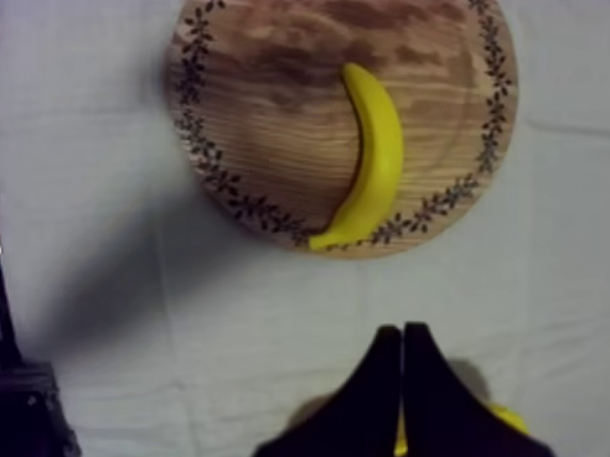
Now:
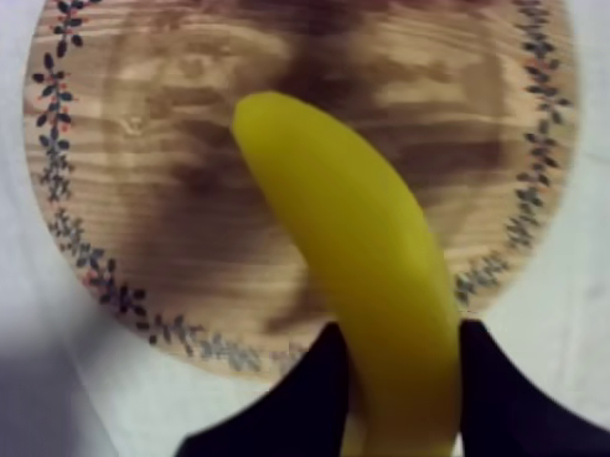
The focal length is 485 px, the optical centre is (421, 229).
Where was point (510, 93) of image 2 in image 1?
[476, 74]
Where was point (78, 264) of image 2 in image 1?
[193, 151]
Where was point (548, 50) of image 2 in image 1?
[498, 50]
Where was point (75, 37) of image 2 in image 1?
[219, 1]
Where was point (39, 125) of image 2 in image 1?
[183, 52]
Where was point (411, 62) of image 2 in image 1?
[419, 51]
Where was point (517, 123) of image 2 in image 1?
[481, 92]
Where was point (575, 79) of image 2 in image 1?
[515, 68]
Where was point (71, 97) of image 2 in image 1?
[211, 37]
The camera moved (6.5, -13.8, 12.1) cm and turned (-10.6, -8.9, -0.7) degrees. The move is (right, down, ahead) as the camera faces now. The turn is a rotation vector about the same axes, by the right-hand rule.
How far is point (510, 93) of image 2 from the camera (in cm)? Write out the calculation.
In image 1: (476, 74)
Lens distortion: too large to triangulate
Depth by eye ≈ 24.9 cm
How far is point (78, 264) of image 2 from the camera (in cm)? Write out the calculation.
In image 1: (193, 151)
Lens distortion: too large to triangulate
Depth by eye ≈ 20.9 cm
